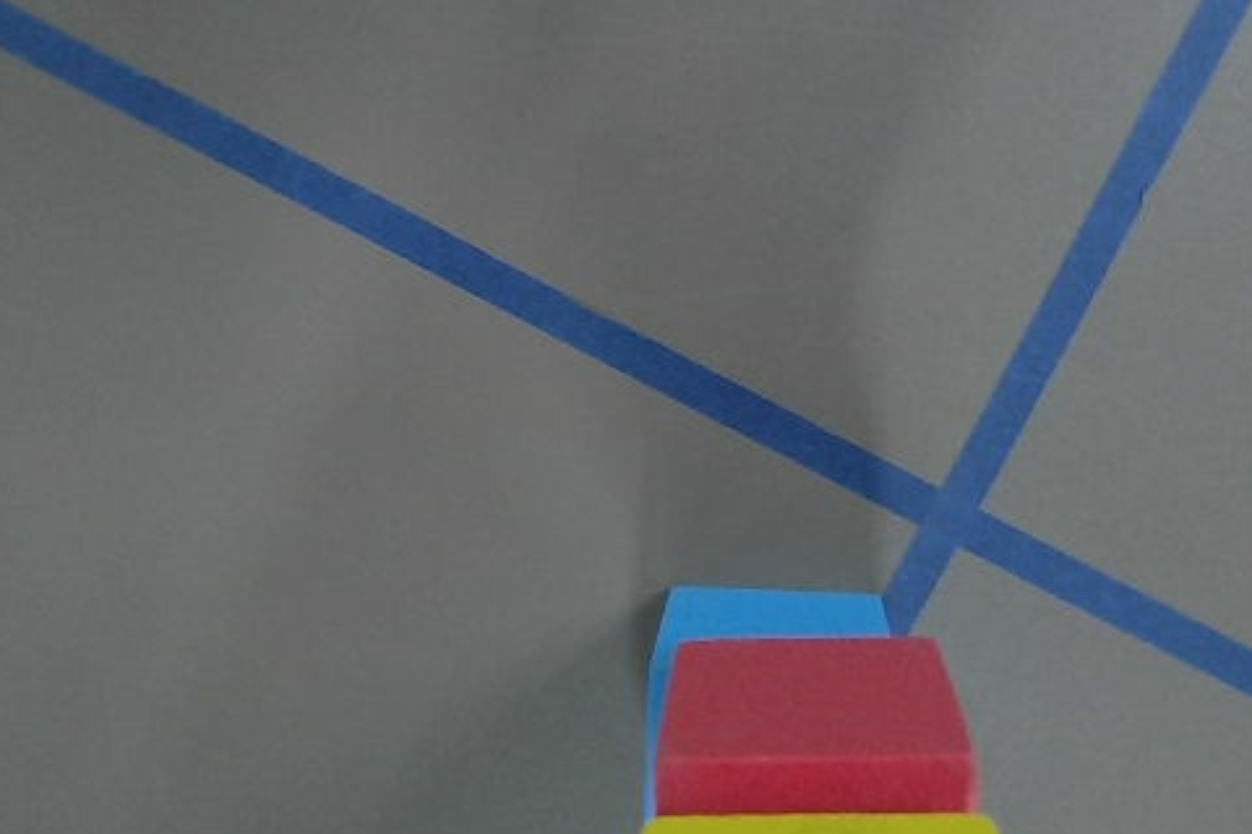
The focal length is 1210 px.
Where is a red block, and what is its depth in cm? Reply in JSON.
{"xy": [783, 725], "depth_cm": 19.3}
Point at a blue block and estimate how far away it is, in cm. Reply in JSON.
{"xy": [702, 613], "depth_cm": 26.7}
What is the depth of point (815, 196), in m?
0.271
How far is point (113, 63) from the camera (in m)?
0.270
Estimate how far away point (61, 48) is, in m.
0.270
